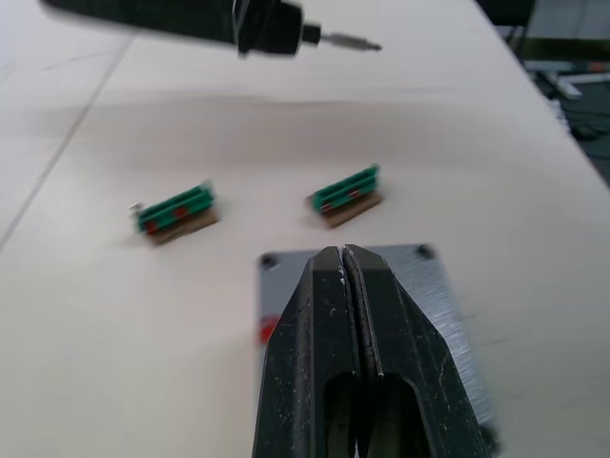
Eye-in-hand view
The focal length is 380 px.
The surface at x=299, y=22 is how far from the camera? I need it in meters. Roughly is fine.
0.22 m
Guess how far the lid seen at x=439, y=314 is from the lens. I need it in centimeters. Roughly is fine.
13 cm
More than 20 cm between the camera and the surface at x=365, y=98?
Yes
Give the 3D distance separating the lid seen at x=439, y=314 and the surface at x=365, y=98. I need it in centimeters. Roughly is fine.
21 cm
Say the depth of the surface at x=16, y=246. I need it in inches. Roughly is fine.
8 in
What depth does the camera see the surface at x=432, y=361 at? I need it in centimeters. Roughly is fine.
6 cm
